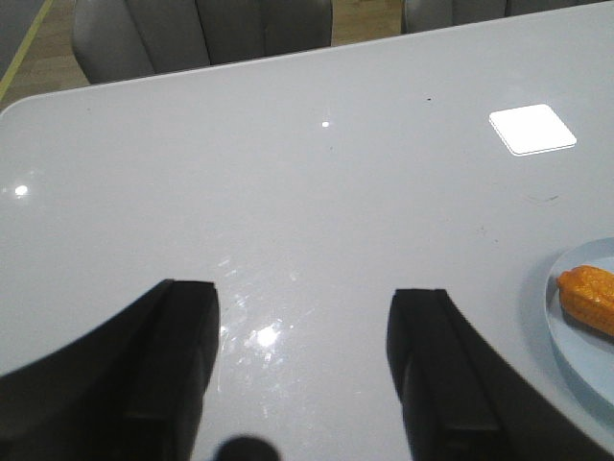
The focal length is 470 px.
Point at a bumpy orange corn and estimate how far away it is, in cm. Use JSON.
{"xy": [585, 285], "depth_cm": 39.4}
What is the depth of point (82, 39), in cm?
87.7
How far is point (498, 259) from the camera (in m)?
0.470
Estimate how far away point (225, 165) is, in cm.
60.9
